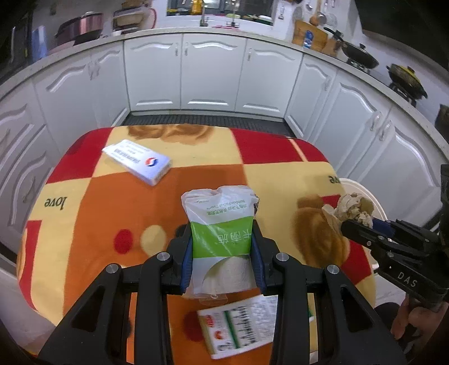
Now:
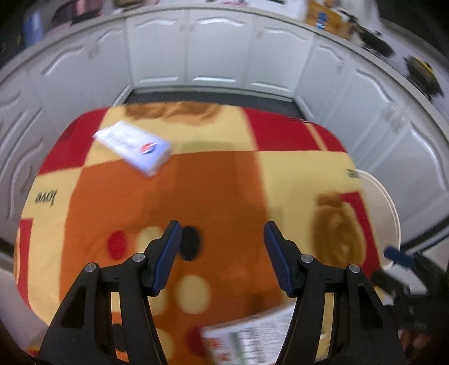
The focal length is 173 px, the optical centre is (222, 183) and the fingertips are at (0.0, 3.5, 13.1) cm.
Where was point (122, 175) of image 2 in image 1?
[128, 185]
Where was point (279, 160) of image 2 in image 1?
[265, 171]
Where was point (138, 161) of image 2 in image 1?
[142, 172]
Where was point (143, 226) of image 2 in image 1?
[147, 226]
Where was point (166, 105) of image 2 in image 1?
[163, 127]
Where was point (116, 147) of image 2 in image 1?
[122, 161]
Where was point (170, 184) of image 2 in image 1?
[170, 192]
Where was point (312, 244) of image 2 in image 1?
[296, 239]
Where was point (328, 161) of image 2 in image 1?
[309, 170]
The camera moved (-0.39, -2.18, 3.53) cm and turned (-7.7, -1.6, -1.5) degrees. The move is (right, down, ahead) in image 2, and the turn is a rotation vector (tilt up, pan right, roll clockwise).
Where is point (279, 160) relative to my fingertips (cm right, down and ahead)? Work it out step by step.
Same point in image 1: (265, 171)
Lens distortion: too large to triangulate
Depth by eye ≈ 23.2 cm
Right of the camera ≈ 7.9 cm
Down from the camera ≈ -3.2 cm
From the fingertips = (right, down, depth) − fingertips = (7.9, -3.2, 23.2) − (0.0, 3.5, 13.1) = (7.9, -6.7, 10.1) cm
If I closed now, would that point be between the fingertips? no
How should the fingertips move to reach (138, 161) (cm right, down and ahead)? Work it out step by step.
Same point in image 1: (142, 172)
Lens distortion: small
With the camera's turn undone = (142, 172) rotated by (7.7, 1.6, 1.5) degrees = (147, 147)
Disparity in y = 147 − 161 = -14 px
Pixels from centre = 147 − 183 = -36 px
Depth = (focal length × move down − pixels from centre × move ahead) / disparity = (173 × (-2.18) − (-36) × 3.53) / (-14) = (-377.14 − (-127.08)) / (-14) = -250.06 / (-14) = 17.9 cm
Right of the camera ≈ -9.5 cm
Down from the camera ≈ -2.6 cm
From the fingertips = (right, down, depth) − fingertips = (-9.5, -2.6, 17.9) − (0.0, 3.5, 13.1) = (-9.5, -6.1, 4.8) cm
If I closed now, would that point be between the fingertips? no
